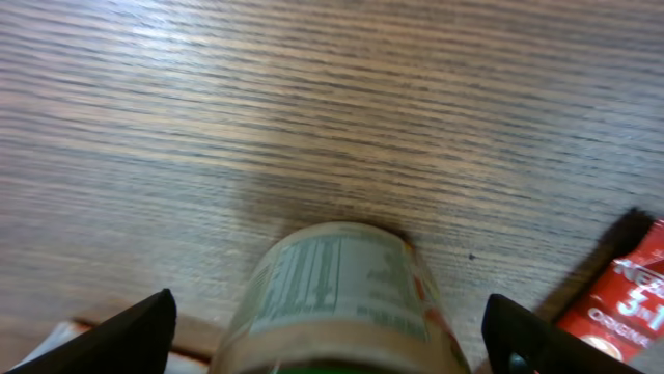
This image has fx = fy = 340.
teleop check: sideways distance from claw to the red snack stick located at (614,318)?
9.6 cm right
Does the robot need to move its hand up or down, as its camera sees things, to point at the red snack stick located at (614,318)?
Down
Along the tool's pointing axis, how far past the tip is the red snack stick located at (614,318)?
1.3 cm
